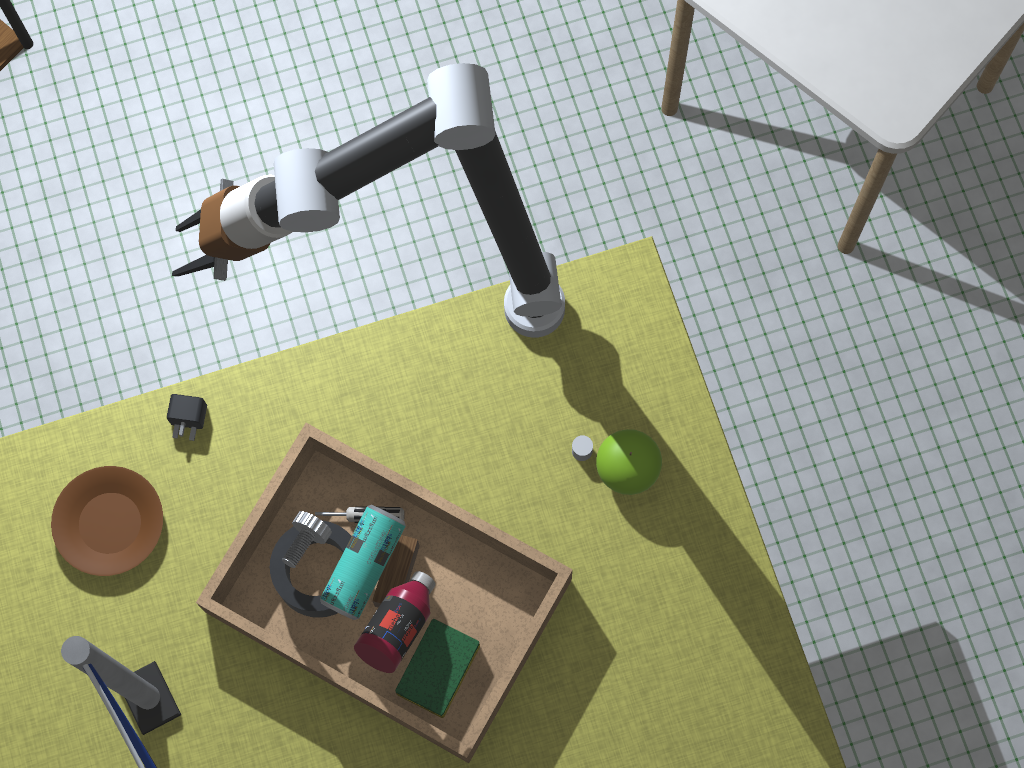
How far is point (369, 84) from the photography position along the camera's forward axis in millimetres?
3355

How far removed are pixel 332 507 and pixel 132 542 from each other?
10.07 inches

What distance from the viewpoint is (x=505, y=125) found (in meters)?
3.332

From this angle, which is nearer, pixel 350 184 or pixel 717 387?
pixel 350 184

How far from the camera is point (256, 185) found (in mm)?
2005

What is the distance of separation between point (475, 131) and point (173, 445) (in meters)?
0.801

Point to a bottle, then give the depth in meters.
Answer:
[396,624], 2.349 meters

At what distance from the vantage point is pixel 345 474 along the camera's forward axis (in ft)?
8.231

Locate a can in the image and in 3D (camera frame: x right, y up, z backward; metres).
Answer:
(362, 562), at (-0.180, -0.215, -2.368)

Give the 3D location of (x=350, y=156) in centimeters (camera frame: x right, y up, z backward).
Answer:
(-15.8, 22.3, -192.6)

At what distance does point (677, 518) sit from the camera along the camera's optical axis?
2491 millimetres

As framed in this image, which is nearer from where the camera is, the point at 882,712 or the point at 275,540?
the point at 275,540

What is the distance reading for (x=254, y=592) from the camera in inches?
97.17

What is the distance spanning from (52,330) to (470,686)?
1.168 meters

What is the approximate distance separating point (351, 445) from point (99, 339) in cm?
86.9

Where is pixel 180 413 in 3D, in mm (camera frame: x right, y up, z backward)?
(-421, -37, -2498)

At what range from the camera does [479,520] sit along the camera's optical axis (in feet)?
7.929

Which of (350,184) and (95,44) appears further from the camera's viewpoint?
(95,44)

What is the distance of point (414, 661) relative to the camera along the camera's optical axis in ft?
7.912
